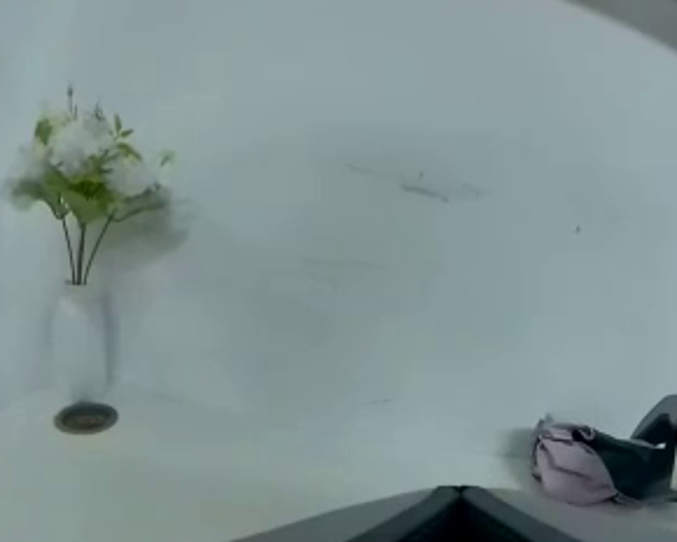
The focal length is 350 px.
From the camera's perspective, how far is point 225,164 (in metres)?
0.397

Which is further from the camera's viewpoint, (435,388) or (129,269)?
(129,269)

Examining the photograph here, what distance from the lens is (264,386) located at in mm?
395

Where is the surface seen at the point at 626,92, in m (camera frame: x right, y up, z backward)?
(0.319, 0.229, -0.306)

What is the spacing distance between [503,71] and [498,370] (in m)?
0.336

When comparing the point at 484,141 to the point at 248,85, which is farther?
the point at 248,85

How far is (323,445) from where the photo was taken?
1.220 feet

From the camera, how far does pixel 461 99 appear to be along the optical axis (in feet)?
1.137

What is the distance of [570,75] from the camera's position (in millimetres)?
320

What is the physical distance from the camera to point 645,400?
0.308 meters

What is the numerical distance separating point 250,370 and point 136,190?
21.4 centimetres

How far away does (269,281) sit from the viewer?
391mm

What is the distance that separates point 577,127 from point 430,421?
37.7 centimetres

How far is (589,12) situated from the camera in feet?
1.019

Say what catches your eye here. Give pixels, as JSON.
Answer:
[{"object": "umbrella", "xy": [577, 463]}]

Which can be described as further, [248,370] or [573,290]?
[248,370]

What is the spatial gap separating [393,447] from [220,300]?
252 millimetres

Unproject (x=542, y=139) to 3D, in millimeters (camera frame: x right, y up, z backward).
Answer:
(211, 152, -330)
